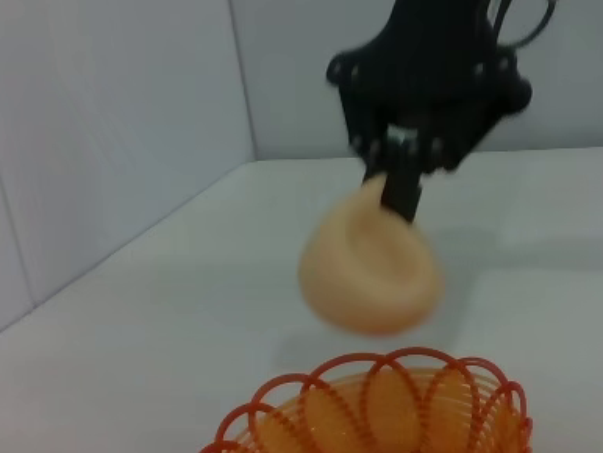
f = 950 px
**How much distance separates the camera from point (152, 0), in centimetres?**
81.3 cm from the camera.

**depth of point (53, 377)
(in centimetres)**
Looks like 58.4 cm.

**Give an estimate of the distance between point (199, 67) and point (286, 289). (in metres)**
Close to 0.300 m.

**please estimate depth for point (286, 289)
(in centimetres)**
That's 66.7 cm.

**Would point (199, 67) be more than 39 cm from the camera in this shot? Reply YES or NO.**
YES

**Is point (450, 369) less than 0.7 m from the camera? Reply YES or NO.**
YES

